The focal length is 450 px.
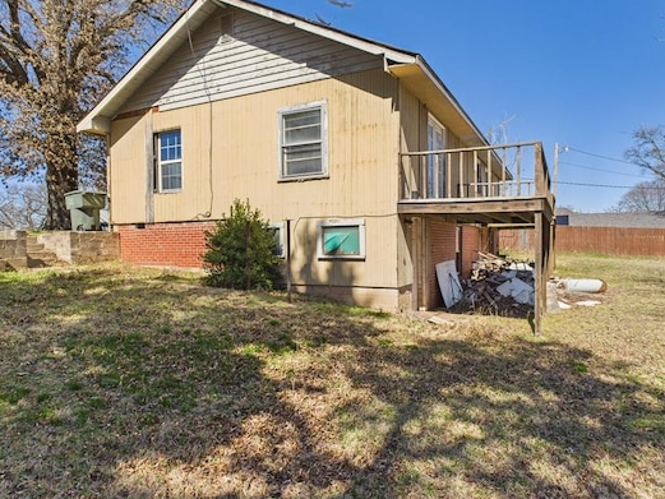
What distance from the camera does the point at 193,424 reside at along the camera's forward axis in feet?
12.5

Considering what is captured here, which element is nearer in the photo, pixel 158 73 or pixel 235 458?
pixel 235 458

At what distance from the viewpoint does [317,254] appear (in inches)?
372

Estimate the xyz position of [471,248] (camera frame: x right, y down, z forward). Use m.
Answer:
(4.58, -0.04, 14.45)

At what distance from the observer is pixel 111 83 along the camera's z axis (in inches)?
675

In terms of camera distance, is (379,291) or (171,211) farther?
(171,211)

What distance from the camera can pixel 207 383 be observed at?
4.57m

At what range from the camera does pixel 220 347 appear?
546 cm

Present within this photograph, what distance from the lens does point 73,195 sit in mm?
13010

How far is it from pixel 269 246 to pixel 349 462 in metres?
6.67

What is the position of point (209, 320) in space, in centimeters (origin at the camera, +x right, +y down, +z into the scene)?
(-176, 104, 650)

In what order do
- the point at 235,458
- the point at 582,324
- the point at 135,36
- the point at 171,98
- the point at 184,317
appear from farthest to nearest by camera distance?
1. the point at 135,36
2. the point at 171,98
3. the point at 582,324
4. the point at 184,317
5. the point at 235,458

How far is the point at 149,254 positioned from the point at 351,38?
7.30 m

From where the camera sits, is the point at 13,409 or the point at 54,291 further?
the point at 54,291

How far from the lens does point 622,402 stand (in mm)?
4472

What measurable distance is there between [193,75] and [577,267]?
1696cm

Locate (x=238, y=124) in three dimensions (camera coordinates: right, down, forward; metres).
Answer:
(-2.13, -2.83, 10.33)

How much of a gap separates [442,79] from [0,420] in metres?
8.77

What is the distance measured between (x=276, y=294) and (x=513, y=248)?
2357 cm

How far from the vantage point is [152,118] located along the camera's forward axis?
37.9ft

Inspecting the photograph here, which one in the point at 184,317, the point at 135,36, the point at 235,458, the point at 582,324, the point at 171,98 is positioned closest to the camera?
the point at 235,458

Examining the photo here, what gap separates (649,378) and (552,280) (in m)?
8.04

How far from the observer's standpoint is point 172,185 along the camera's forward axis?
1149cm
